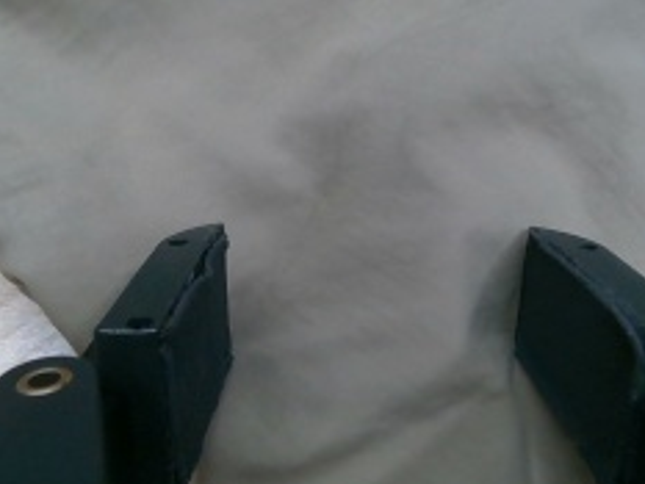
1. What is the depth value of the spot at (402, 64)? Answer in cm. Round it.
12
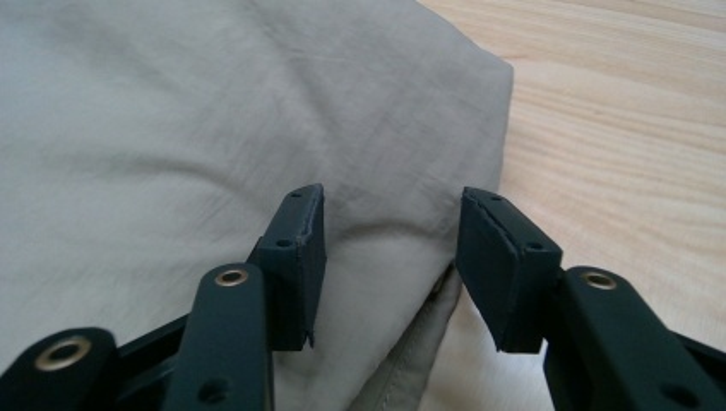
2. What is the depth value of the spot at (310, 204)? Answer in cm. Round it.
9
